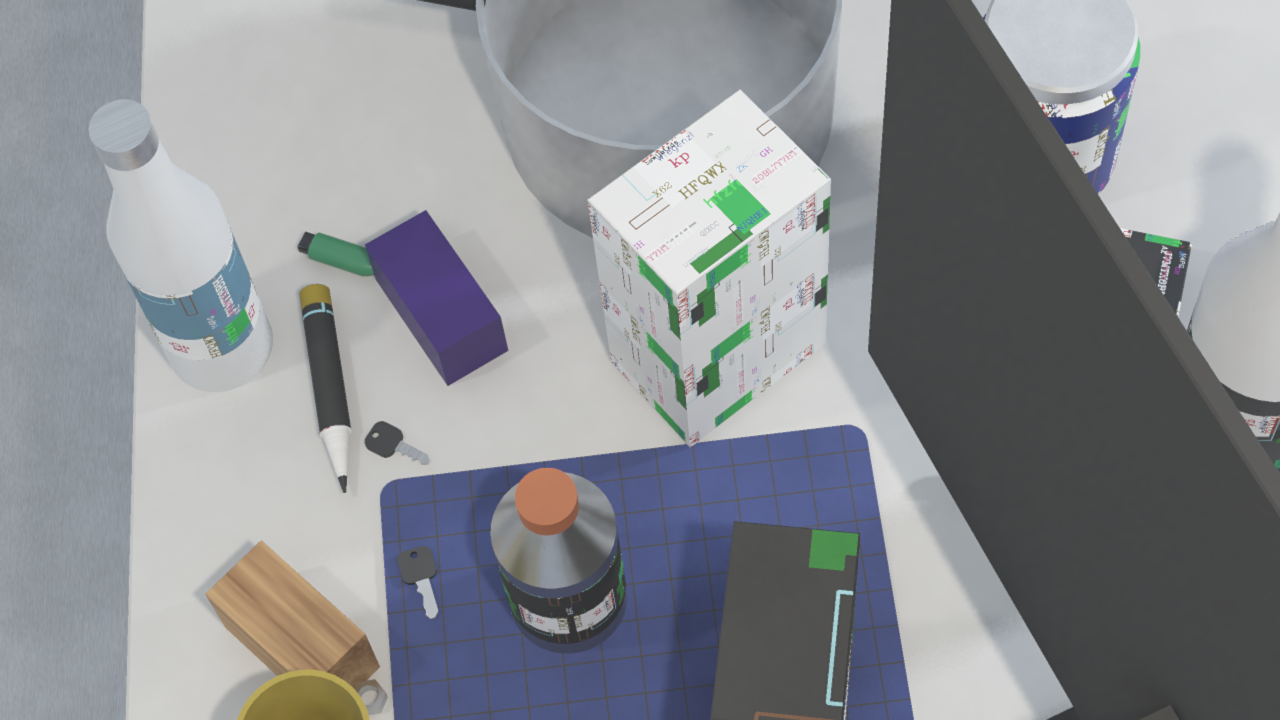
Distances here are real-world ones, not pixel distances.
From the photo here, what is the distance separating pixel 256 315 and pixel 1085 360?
1.902ft

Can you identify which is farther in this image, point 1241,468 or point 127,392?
point 127,392

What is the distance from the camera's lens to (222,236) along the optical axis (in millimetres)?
1244

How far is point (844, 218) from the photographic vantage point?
1380 millimetres

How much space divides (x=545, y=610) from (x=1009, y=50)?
0.381 meters

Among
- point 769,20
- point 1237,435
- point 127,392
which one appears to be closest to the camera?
point 1237,435

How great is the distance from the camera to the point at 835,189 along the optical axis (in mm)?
1389

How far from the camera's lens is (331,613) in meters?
1.235

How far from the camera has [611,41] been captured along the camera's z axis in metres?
1.438

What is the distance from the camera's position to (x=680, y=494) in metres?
1.306

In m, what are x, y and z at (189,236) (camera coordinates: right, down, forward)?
(-0.227, -0.062, 1.221)

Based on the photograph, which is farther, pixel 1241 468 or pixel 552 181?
pixel 552 181

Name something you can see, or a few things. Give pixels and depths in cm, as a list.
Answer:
- block (437,297): 132.4 cm
- key (420,575): 129.0 cm

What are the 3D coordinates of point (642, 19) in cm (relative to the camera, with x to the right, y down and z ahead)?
(0.1, -20.3, 144.4)

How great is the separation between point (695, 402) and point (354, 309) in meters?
0.220

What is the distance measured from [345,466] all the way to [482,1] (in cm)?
26.5

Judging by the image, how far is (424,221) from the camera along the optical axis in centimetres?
134.6

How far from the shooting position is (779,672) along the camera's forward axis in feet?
3.572
